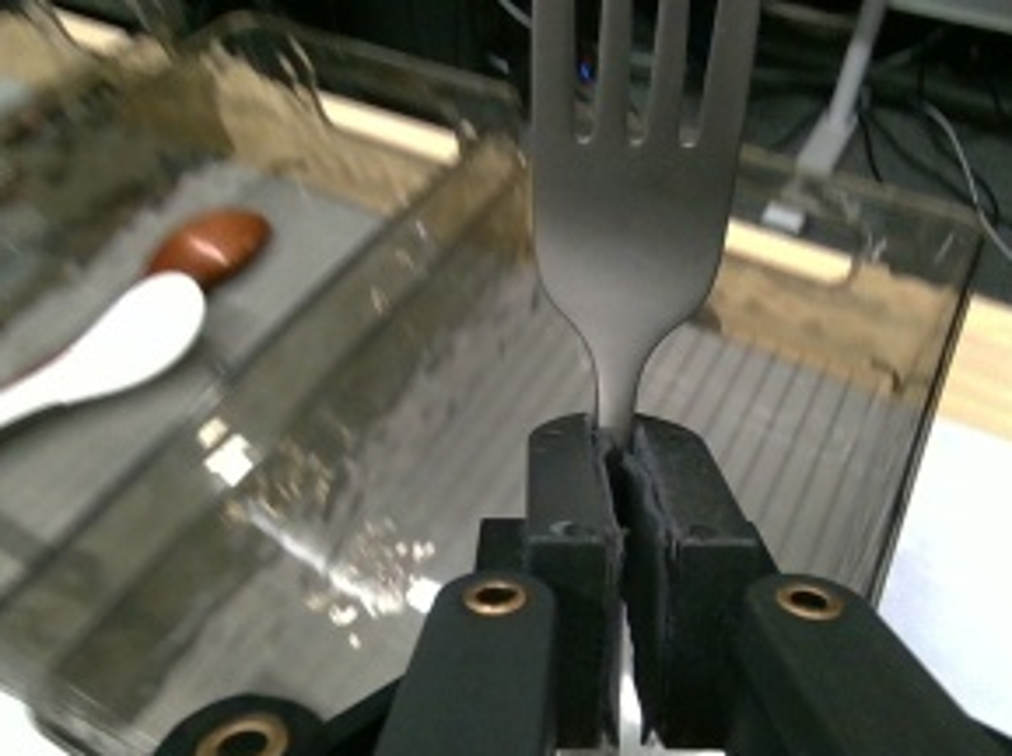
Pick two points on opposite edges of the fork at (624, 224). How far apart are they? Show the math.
Actual size ≈ 2.1 cm
Opposite edges: (534, 224), (726, 224)
Size in the image = 726 − 534 = 192 px
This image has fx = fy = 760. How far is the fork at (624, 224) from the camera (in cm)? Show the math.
Distance = focal length × actual size / size in the image = 760 × 2.1 / 192 = 8.3 cm
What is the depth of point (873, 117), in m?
1.535
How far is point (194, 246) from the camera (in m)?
0.340
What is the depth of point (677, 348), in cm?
31.3
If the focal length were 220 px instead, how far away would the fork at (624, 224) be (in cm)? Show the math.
Distance = focal length × actual size / size in the image = 220 × 2.1 / 192 = 2.4 cm
